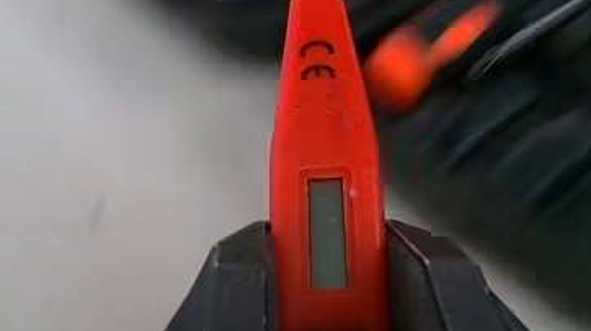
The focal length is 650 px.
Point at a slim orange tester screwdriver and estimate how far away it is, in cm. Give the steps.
Position in the image: (322, 225)
Endpoints: (270, 222), (384, 218)
Size in the image = sqrt((384 - 270)**2 + (222 - 218)**2) = 114 px
Physical size ~ 1.5 cm
Distance = focal length * physical size / size in the image = 650 * 1.5 / 114 = 8.6 cm
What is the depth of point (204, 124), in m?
0.195
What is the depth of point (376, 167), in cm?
8.9
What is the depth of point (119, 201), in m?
0.180
